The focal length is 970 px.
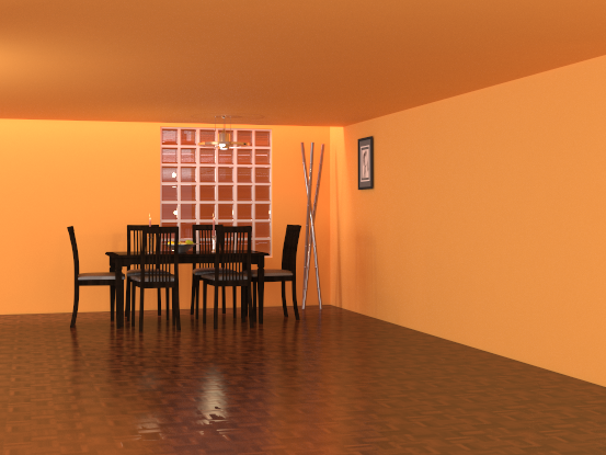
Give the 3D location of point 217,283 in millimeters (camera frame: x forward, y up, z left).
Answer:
(7650, -435, 669)

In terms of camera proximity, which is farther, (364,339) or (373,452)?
(364,339)

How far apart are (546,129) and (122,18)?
2667 millimetres

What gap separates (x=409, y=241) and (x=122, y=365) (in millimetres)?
2705

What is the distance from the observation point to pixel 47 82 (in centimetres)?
603

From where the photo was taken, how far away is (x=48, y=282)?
8865mm

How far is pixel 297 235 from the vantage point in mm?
8258

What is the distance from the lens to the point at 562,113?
5389 millimetres

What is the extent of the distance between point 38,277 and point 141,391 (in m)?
4.21

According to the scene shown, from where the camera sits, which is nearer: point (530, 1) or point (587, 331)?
point (530, 1)

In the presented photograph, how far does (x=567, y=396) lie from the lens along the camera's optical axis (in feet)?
15.7

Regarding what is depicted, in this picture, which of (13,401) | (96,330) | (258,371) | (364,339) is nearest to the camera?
(13,401)

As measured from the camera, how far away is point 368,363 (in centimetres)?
585

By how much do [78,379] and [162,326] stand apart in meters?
2.50

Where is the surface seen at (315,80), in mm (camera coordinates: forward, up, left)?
(5943, 904, -75)

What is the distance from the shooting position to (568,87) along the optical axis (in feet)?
17.5

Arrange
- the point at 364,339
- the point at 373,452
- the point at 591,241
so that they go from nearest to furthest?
1. the point at 373,452
2. the point at 591,241
3. the point at 364,339

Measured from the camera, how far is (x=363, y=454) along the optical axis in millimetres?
3663

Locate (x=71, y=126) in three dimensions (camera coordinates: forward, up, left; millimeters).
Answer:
(8900, 926, 2119)

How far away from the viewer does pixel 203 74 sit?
5658mm

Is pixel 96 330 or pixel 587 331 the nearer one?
pixel 587 331

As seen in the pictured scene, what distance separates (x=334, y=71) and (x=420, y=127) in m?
1.93

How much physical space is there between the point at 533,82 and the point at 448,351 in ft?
5.99
